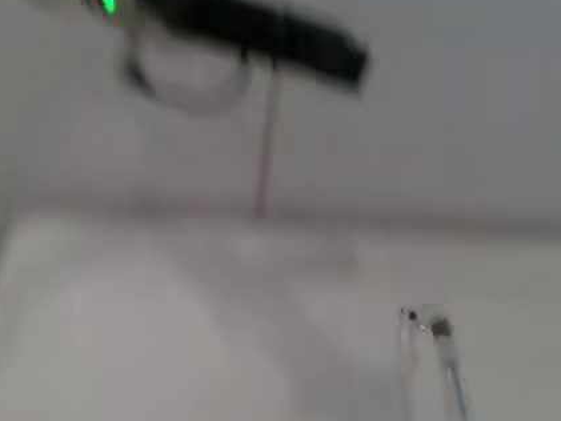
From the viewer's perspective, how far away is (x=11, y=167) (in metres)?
0.773

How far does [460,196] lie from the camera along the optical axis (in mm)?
873

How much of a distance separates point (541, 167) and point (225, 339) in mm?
413

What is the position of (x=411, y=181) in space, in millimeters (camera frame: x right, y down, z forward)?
(138, -30, 854)

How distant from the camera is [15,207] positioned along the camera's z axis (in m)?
0.796

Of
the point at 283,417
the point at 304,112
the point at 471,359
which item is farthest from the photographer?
the point at 304,112

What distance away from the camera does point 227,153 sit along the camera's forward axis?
31.45 inches

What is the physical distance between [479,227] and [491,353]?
0.233 metres

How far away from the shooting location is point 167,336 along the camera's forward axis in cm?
66.2

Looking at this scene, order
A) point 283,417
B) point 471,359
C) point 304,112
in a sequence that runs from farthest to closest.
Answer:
point 304,112 > point 471,359 > point 283,417

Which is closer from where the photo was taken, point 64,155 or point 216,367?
point 216,367

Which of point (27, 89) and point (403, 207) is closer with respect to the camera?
point (27, 89)

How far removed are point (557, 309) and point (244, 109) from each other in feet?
1.172

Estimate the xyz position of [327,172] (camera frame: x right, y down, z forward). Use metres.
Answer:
(0.048, -0.039, 0.834)

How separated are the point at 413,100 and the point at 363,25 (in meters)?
0.096

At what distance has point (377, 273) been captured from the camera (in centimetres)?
80.7

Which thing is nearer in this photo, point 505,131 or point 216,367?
point 216,367

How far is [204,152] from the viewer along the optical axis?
0.793 meters

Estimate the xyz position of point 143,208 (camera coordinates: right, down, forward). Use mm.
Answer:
(-140, -2, 825)

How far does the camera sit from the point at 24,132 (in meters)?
0.759

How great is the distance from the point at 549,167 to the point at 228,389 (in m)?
0.462

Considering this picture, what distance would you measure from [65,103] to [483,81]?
406 millimetres

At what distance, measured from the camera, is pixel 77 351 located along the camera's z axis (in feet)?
2.070
